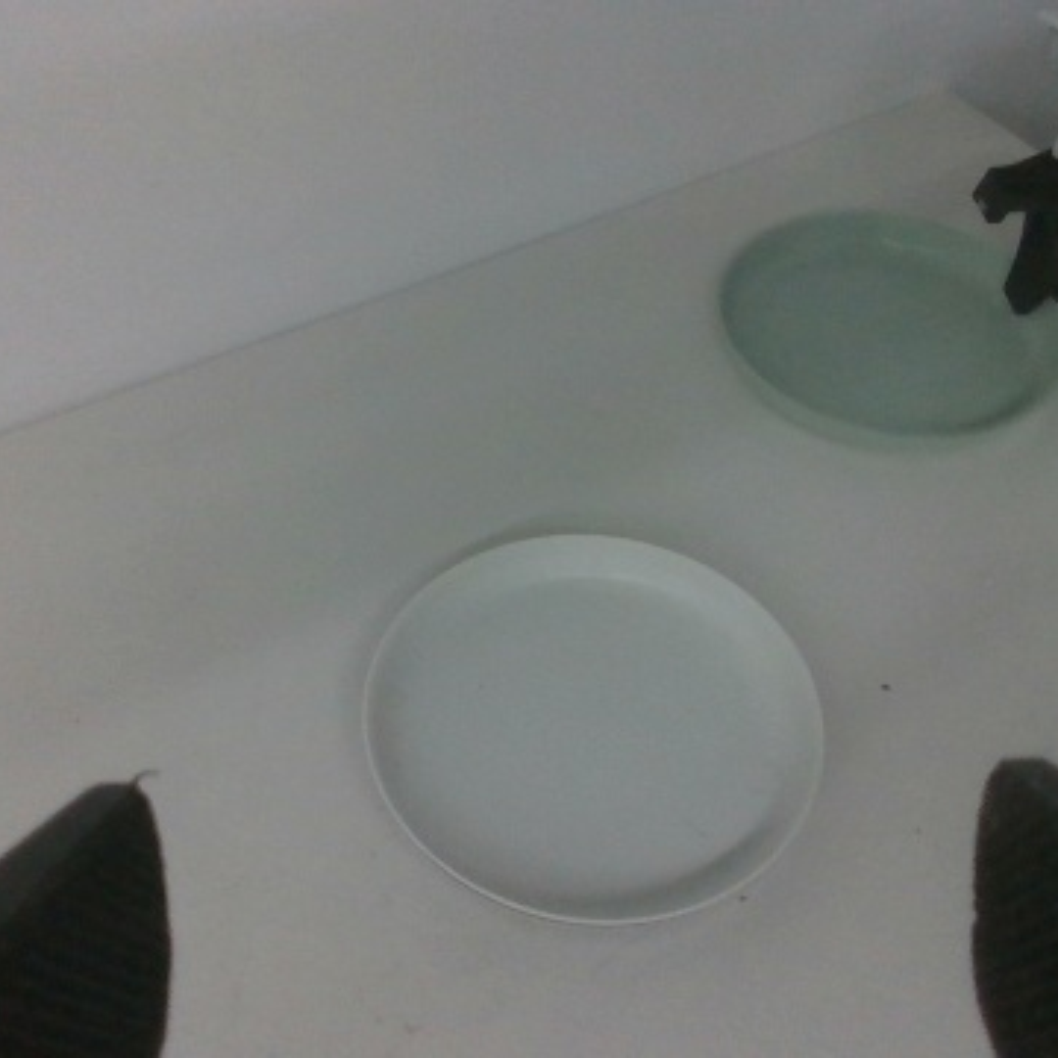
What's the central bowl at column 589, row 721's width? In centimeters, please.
Roughly 18.8 cm.
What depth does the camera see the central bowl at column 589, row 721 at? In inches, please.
Roughly 22.1 in.
